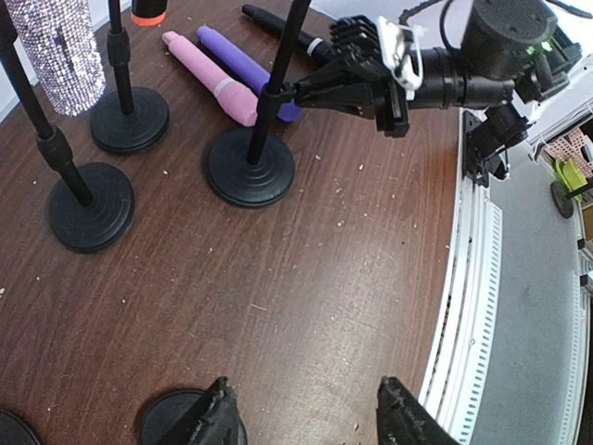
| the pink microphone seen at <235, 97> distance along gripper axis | 34.7 cm |
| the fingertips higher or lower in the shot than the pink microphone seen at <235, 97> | lower |
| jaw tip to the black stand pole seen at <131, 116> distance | 38.4 cm |
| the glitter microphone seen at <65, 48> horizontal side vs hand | left |
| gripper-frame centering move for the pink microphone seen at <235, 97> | 9.4 cm to the left, 9.1 cm up |
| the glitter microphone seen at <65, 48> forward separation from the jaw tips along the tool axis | 6.3 cm |
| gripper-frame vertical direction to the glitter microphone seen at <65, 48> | up |
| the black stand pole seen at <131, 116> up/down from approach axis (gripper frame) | 8.2 cm up |
